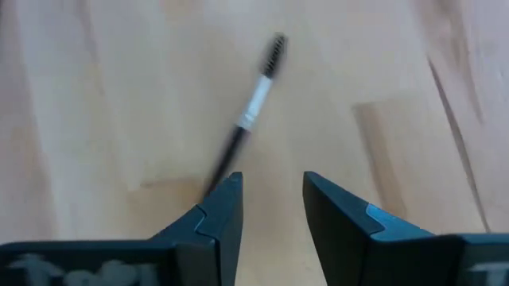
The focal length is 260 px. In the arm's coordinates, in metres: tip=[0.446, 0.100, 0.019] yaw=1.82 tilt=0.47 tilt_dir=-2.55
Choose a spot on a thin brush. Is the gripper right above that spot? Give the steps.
Thin brush: pixel (271, 66)
Spot straight below the gripper: (282, 180)
Offset right in the image ≈ -0.005 m
Offset up in the image ≈ 0.060 m
Image right, in the arm's axes = (cos(yaw), sin(yaw)) = (cos(1.82), sin(1.82)) = (-0.247, 0.969)
Image up, in the arm's axes = (-sin(yaw), cos(yaw)) = (-0.969, -0.247)
Move = offset right × image right + offset up × image up = -0.005 × (-0.247, 0.969) + 0.060 × (-0.969, -0.247) = (-0.057, -0.020) m
Goal = tip + move = (0.446, 0.100) + (-0.057, -0.020) = (0.389, 0.080) m
Length of the move = √((-0.057)² + (-0.020)²) = 0.060 m
Lined up (within 0.02 m)? 0.060 ≥ 0.02, so no
